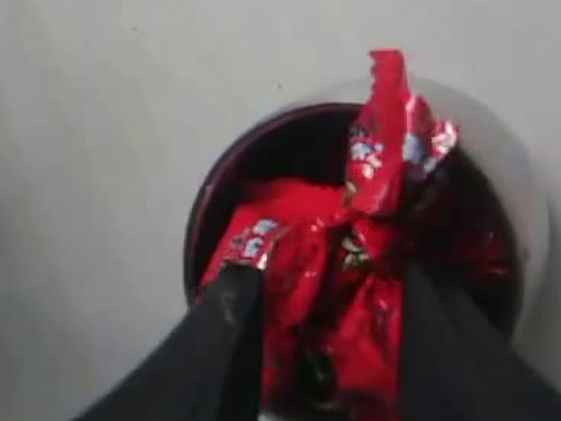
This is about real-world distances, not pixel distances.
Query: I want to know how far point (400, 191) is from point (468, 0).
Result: 10.0 cm
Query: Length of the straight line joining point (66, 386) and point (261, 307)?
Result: 17.5 cm
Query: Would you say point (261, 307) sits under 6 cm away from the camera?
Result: No
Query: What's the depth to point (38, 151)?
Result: 25.7 cm
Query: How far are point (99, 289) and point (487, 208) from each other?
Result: 15.9 cm
